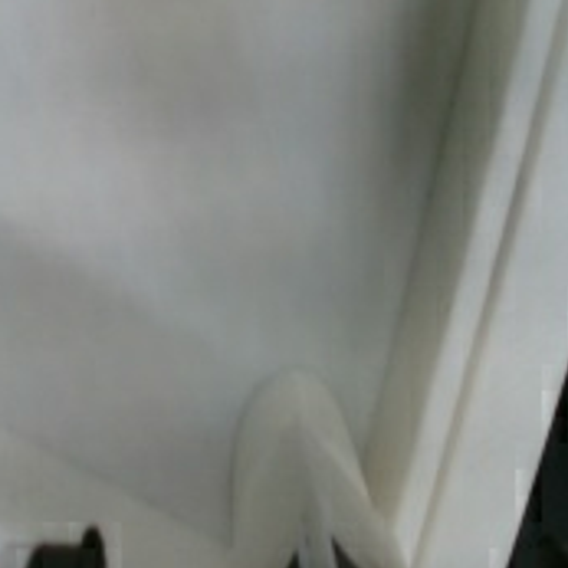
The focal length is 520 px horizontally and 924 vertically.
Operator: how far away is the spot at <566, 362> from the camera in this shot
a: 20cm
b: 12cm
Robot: b: 12cm
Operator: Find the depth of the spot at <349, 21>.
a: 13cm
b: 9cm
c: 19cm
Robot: a: 13cm
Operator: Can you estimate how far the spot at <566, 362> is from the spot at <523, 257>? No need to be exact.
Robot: 2cm
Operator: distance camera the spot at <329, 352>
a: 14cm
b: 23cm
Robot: a: 14cm
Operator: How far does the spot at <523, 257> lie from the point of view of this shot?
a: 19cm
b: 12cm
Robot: b: 12cm
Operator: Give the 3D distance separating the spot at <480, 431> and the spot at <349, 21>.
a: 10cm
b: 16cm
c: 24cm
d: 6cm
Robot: d: 6cm
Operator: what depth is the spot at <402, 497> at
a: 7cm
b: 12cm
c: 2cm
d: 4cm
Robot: b: 12cm
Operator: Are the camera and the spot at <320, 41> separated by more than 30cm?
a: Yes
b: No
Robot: b: No
